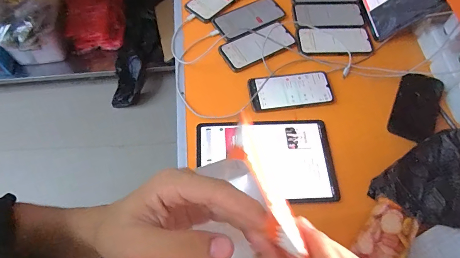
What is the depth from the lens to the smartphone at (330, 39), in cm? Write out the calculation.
Edges: (298, 42), (370, 41)
Actual span parallel to the image plane ~ 16.5 cm
Span in pixels = sqrt((370 - 298)**2 + (42 - 41)**2) = 72 px
Focal length ~ 310 px
Distance from the camera = focal length * actual span / span in pixels = 310 * 16.5 / 72 = 71.0 cm
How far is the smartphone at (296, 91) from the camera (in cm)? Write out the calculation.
Edges: (249, 95), (330, 86)
Actual span parallel to the image plane ~ 16.9 cm
Span in pixels = sqrt((330 - 249)**2 + (95 - 86)**2) = 81 px
Distance from the camera = focal length * actual span / span in pixels = 310 * 16.9 / 81 = 64.7 cm
